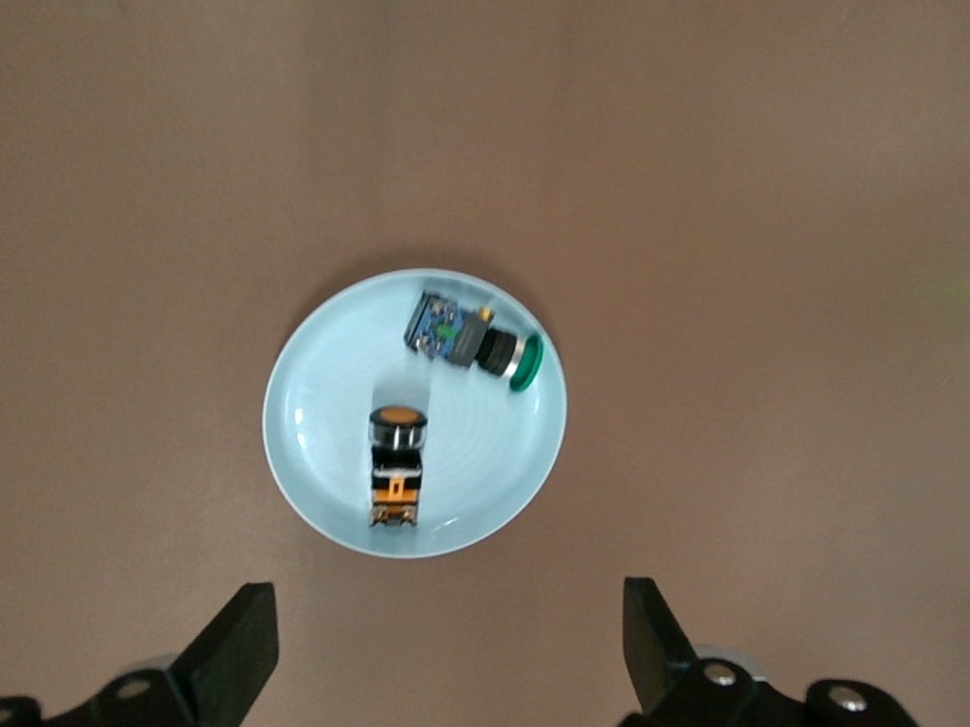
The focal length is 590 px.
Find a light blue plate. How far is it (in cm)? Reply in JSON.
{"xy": [344, 364], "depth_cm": 35.3}
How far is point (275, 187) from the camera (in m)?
0.32
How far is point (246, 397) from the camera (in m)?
0.35
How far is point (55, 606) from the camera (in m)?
0.35
